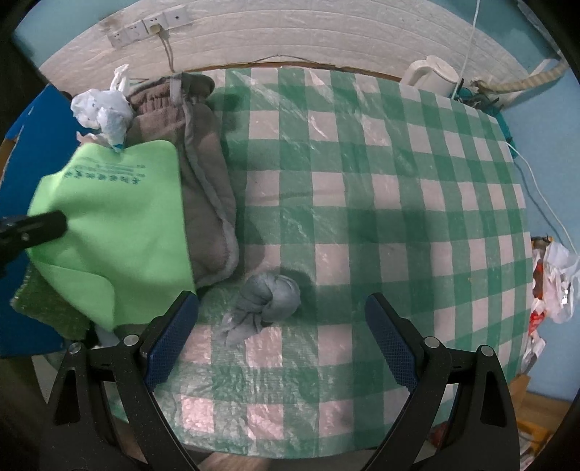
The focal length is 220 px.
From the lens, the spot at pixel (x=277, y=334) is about 17.4 cm away.
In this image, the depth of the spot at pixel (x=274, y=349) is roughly 17.0 cm.
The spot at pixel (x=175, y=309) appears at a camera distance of 9.0 cm.
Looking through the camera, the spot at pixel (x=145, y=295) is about 15.2 cm away.
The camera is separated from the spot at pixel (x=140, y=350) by 6.2 cm.
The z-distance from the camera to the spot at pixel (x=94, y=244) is 13.2 cm.
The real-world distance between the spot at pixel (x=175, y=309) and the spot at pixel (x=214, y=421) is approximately 14.2 cm.
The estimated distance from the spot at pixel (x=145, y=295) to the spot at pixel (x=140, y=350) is 10.6 cm.
